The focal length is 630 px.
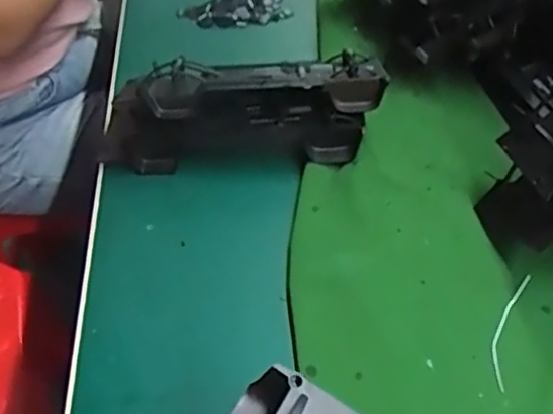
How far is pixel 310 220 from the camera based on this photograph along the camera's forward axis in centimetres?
40.8

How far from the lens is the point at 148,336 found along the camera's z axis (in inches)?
14.85

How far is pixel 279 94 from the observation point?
44.9 cm

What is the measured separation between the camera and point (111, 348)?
1.211 feet

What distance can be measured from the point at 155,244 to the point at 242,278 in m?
0.06

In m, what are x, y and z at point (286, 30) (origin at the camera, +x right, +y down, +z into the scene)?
(0.009, -0.164, 0.581)

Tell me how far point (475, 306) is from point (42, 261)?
723 millimetres

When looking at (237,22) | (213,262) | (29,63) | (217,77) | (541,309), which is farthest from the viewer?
(29,63)

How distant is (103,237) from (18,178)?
0.41 metres

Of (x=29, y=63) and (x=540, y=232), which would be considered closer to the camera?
(x=540, y=232)

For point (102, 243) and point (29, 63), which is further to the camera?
point (29, 63)

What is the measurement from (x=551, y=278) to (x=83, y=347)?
27.7cm

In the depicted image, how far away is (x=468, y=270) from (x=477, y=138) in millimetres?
121

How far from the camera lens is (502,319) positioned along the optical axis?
359 millimetres

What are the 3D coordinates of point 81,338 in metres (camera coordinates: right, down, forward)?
(-0.112, 0.076, 0.361)

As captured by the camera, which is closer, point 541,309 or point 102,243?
point 541,309

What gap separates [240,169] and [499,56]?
23.0 centimetres

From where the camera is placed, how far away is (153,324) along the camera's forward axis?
37.9 centimetres

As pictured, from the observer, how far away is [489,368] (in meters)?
0.34

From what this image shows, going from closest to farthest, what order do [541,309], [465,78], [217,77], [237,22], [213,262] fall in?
[541,309] < [213,262] < [217,77] < [465,78] < [237,22]

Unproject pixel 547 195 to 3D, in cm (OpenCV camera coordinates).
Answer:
(15.5, -0.7, 36.1)

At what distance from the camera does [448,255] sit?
39.2 cm

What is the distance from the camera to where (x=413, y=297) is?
1.218 ft
